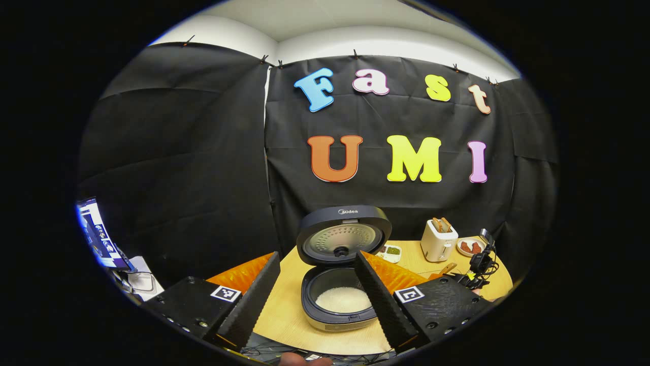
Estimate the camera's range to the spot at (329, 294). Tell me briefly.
The distance from the camera to the spot at (329, 294) is 39.1 cm.
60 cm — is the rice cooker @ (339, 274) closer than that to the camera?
Yes
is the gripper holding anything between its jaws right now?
no, the jaws are open and not gripping anything.
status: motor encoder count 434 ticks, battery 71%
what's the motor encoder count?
434 ticks
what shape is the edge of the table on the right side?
the table's edge is rounded there.
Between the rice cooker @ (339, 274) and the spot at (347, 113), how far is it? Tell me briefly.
Measured in 3D, the distance from the spot at (347, 113) to the rice cooker @ (339, 274) is 88.6 cm.
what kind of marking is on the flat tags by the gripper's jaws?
they have black and white square marker patterns on them.
